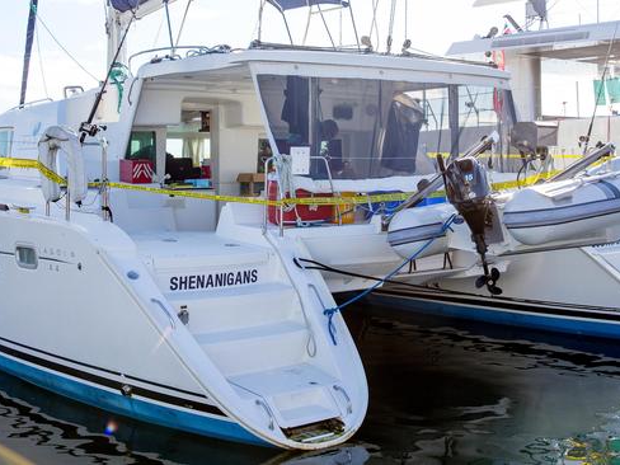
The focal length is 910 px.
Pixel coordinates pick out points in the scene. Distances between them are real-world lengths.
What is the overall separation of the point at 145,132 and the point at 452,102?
8.90ft

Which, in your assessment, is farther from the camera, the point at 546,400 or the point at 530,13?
the point at 530,13

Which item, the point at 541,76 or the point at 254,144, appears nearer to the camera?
the point at 254,144

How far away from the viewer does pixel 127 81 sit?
7849 millimetres

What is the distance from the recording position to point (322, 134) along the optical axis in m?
7.14

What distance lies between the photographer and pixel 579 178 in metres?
6.09

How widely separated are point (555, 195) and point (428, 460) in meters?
1.92

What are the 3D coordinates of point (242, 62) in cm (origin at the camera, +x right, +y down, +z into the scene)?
(-52, -129, 691)

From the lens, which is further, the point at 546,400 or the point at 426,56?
the point at 426,56

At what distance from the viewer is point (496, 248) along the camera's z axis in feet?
20.6

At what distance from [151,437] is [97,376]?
1.89 ft

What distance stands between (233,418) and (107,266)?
1210 mm

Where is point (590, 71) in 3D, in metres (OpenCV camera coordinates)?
(5.48, -3.14, 17.66)

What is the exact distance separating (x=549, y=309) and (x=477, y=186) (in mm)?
2619

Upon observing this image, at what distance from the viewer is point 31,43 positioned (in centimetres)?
1087

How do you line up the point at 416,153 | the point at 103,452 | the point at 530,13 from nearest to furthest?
1. the point at 103,452
2. the point at 416,153
3. the point at 530,13

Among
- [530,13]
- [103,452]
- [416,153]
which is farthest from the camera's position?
[530,13]

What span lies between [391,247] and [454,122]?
1.88 meters

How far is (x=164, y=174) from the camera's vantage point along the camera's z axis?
8.36 m

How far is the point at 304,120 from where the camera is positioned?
7057 mm

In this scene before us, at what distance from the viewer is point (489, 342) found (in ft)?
26.8

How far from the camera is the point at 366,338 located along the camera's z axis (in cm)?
842

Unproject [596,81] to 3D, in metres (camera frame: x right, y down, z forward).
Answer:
(4.94, -2.60, 15.59)
